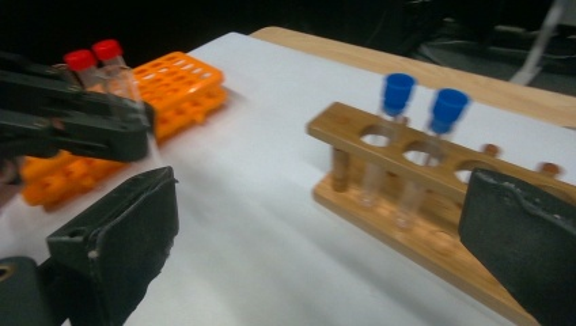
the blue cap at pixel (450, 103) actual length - 2.2 cm.
